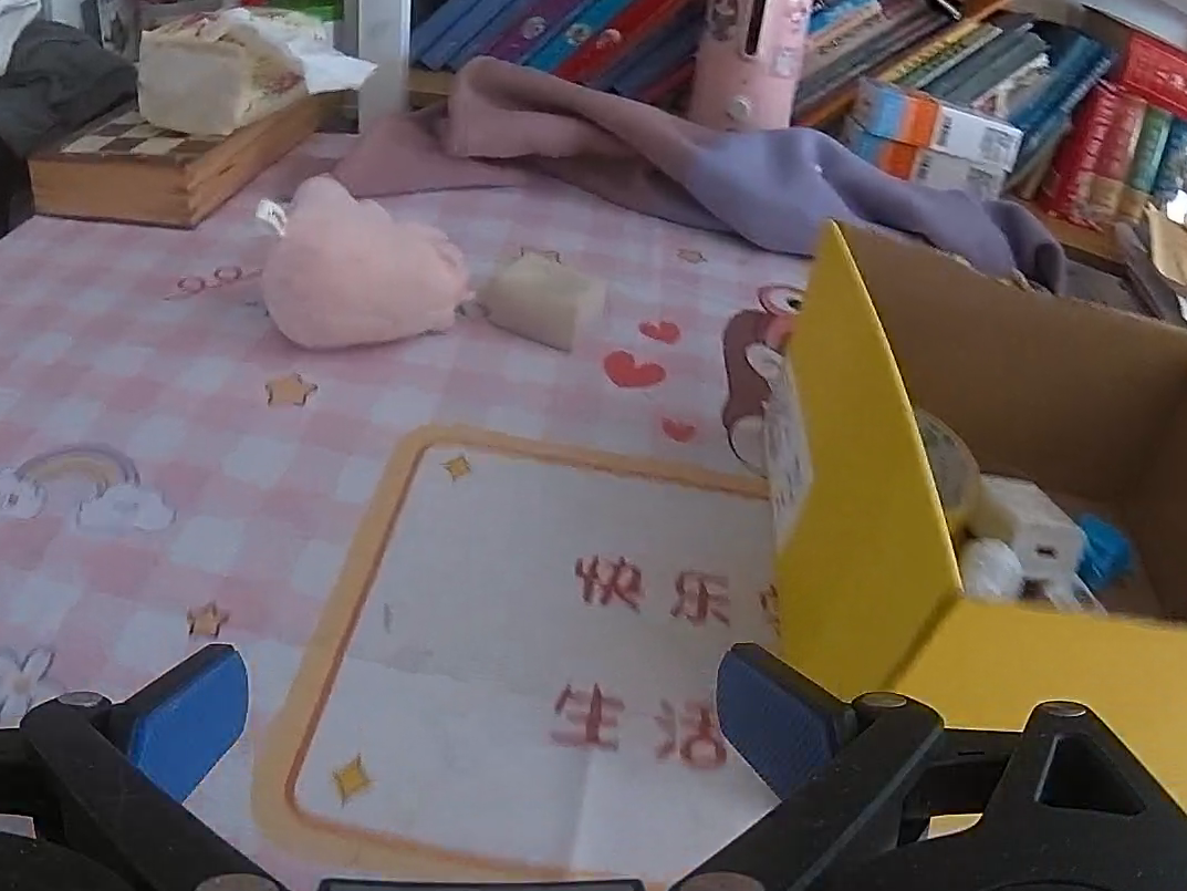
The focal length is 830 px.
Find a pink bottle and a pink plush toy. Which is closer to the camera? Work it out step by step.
Pink bottle: pixel (760, 3), depth ≈ 53.0 cm
Pink plush toy: pixel (354, 272), depth ≈ 40.1 cm
Comparison: 40.1 < 53.0
Answer: pink plush toy
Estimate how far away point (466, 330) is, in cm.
45.2
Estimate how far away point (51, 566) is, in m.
0.306
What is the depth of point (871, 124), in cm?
58.9
